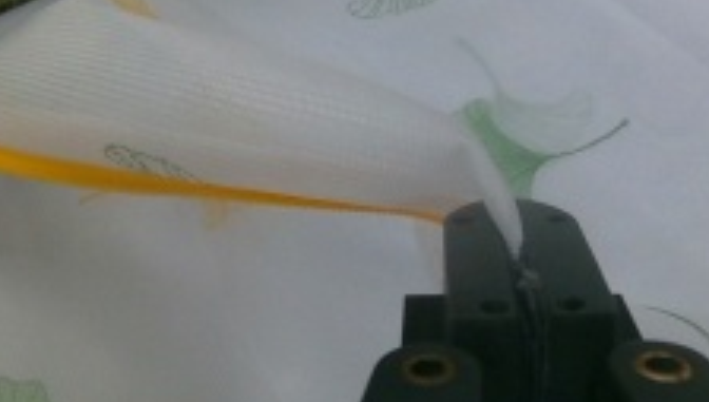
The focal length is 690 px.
viewer distance to the cloth at 299,125 (inches) = 5.2
the spot at 343,4/the spot at 533,153 closer to camera = spot at 533,153
nearest to cam (the spot at 74,39|the spot at 223,242) = spot at 74,39
the spot at 381,295/the spot at 90,219 closer to camera = spot at 381,295
the spot at 482,343 distance from viewpoint (inches) = 3.1
the spot at 343,4 / the cloth at 299,125 distance (inches) = 5.6
